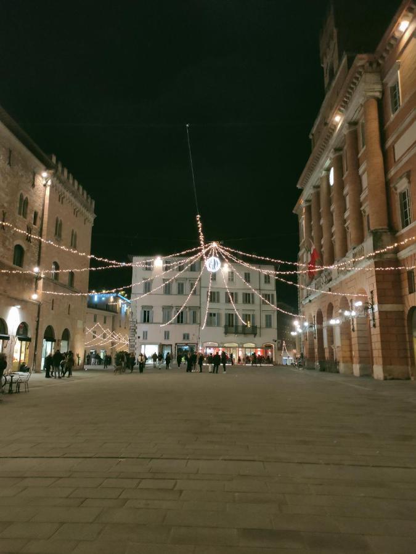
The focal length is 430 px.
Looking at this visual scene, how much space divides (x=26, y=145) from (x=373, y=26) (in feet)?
87.5

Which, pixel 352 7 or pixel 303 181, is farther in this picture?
pixel 303 181

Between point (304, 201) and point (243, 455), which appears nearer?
point (243, 455)

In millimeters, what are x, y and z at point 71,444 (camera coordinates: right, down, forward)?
(-2226, 2732, 6934)

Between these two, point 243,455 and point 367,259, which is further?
point 367,259

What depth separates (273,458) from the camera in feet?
20.1

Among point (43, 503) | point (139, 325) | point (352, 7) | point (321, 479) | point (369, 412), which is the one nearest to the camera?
point (43, 503)

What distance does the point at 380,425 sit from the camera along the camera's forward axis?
8.95m

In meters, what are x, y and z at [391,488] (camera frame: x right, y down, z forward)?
(2.07, 2.40, 4.83)

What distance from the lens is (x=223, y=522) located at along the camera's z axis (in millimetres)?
3791

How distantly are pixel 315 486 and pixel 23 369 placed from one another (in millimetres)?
21666

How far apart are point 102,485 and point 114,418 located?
5007 mm

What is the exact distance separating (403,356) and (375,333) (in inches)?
68.5

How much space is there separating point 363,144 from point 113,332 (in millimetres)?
45043

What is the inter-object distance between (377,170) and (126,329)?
50221 millimetres

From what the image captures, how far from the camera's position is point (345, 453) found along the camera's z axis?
6.40m

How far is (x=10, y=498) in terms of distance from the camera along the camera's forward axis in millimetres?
4363

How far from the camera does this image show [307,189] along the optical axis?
39.8 m

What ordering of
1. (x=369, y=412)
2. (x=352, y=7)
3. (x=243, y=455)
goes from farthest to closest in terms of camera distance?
(x=352, y=7) → (x=369, y=412) → (x=243, y=455)

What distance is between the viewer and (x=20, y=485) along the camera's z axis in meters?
4.82

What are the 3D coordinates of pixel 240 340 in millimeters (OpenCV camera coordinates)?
(4424, 8639, 57719)

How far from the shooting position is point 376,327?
73.7ft

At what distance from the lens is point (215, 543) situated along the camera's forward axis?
3.38m
